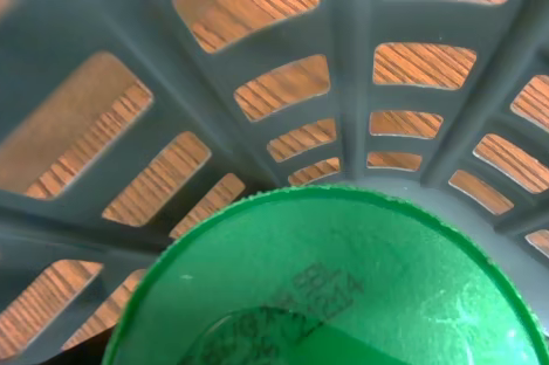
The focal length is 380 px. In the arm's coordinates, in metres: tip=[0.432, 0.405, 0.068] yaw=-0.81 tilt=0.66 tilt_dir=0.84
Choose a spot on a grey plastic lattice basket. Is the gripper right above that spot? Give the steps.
Grey plastic lattice basket: at (43, 35)
Going straight down, the gripper lands at: (324, 346)
Offset right in the image ≈ -0.028 m
Offset up in the image ≈ 0.042 m
Image right, in the arm's axes = (cos(yaw), sin(yaw)) = (cos(-0.81), sin(-0.81)) = (0.689, -0.724)
Image up, in the arm's axes = (-sin(yaw), cos(yaw)) = (0.724, 0.689)
Move = offset right × image right + offset up × image up = -0.028 × (0.689, -0.724) + 0.042 × (0.724, 0.689) = (0.011, 0.049) m
Target = tip + move = (0.432, 0.405) + (0.011, 0.049) = (0.443, 0.454) m
Length of the move = √(0.011² + 0.049²) = 0.050 m
Lined up (within 0.02 m)? 0.050 ≥ 0.02, so no
